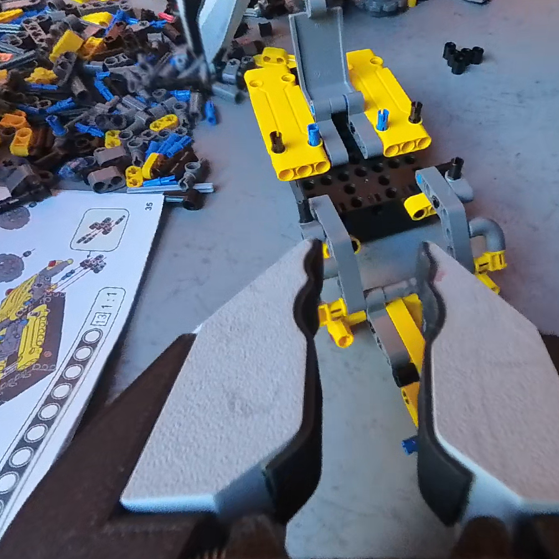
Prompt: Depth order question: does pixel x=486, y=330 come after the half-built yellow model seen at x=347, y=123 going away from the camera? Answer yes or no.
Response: no

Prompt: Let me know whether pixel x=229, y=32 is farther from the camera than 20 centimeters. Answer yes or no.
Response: yes

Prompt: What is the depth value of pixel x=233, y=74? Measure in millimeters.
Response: Depth: 273 millimeters.

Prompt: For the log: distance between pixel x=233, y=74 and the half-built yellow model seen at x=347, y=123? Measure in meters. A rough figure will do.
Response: That's roughly 0.10 meters.

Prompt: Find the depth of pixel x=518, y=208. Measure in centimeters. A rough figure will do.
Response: It's about 21 centimeters away.

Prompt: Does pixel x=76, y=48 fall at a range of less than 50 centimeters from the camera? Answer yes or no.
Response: yes

